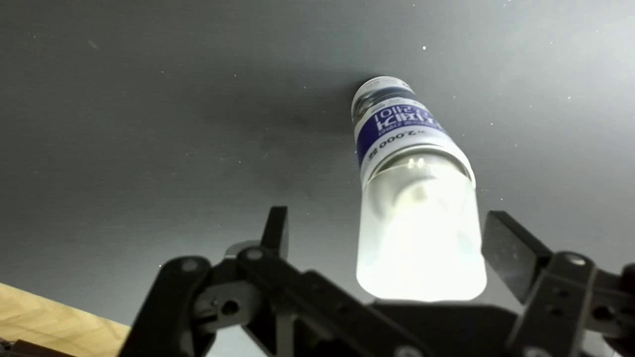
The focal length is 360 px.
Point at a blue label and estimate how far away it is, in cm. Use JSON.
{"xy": [400, 115], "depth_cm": 22.9}
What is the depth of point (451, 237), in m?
0.17
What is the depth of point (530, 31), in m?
0.32
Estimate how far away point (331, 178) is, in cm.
39.0
